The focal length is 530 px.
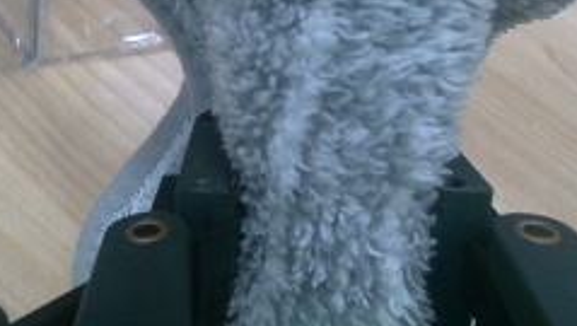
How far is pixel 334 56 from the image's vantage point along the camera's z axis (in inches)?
2.63

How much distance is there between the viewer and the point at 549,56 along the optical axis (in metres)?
0.220

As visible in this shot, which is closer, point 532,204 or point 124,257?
point 124,257

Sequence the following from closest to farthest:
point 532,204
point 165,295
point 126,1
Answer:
point 165,295, point 532,204, point 126,1

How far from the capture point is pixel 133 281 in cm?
6.2

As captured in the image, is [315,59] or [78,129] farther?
[78,129]

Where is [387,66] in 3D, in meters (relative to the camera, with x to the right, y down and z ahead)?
(0.013, -0.012, 0.067)

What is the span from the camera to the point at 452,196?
3.00 inches

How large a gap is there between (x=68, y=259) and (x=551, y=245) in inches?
6.44

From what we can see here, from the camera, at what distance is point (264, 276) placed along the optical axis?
0.253 feet

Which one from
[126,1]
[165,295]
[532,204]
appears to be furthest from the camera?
[126,1]

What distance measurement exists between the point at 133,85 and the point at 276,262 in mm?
157

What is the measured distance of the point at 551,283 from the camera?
0.209 ft

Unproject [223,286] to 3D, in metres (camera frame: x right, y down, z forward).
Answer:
(-0.010, 0.018, 0.080)

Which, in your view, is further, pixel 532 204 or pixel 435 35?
pixel 532 204

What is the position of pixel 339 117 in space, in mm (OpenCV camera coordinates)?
(7, -6, 69)

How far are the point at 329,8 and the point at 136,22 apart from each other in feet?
0.590

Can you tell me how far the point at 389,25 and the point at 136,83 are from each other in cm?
16.7

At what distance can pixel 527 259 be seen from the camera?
6.8 cm

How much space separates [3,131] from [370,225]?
183 millimetres

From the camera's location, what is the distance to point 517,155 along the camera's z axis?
20.4 centimetres

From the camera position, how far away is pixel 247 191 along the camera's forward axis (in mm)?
78

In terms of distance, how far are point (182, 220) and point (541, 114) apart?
181mm
